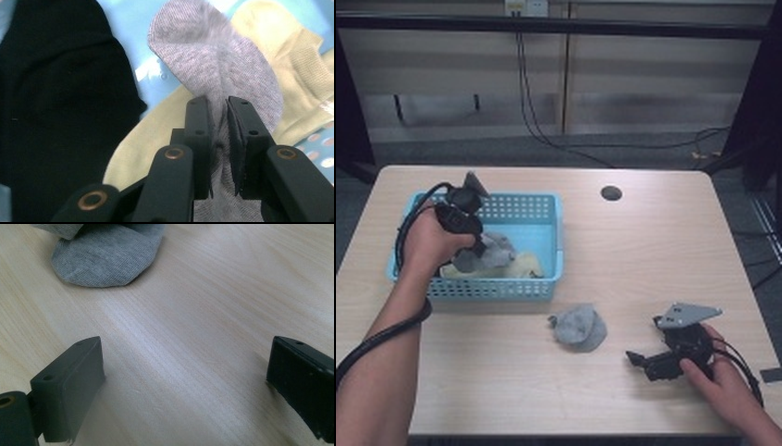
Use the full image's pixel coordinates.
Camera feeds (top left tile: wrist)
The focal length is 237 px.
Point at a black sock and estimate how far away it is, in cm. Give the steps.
Location: (46, 101)
Edge pixels: (4, 184), (102, 13)
Size in pixels = √((102 − 4)² + (184 − 13)²) = 197 px
True size ≈ 13.0 cm
Depth = focal length × true size / size in pixels = 237 × 13.0 / 197 = 15.6 cm
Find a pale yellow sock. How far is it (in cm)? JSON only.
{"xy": [312, 73], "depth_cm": 16.3}
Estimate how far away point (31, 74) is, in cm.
14.7
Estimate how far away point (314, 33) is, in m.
0.184
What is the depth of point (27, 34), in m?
0.150
